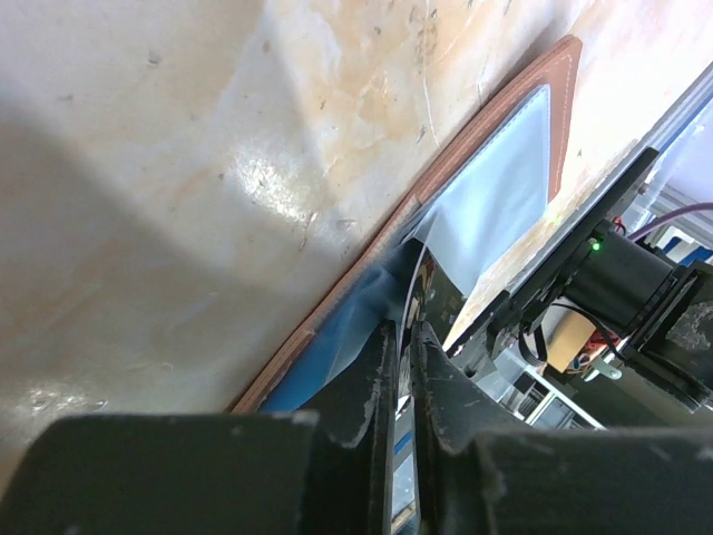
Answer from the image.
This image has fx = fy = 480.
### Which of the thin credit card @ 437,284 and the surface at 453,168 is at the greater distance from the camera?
The thin credit card @ 437,284.

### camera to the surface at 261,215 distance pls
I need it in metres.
0.086 metres.

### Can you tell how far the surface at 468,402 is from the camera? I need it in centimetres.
8.3 centimetres.

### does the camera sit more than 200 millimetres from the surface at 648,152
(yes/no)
Yes.

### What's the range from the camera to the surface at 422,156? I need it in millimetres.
113 millimetres.

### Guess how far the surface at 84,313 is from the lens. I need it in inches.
2.8 inches.

